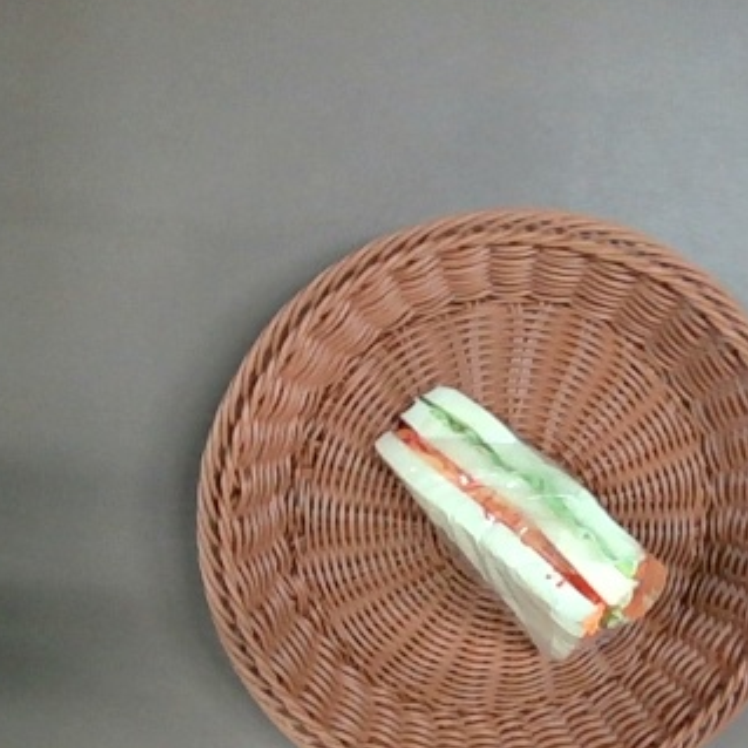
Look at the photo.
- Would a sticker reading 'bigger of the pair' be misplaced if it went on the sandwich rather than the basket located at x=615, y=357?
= yes
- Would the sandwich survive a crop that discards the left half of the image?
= yes
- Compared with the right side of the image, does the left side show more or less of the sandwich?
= less
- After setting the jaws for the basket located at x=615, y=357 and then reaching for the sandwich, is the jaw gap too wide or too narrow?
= too wide
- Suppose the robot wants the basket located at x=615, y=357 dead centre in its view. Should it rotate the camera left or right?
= right
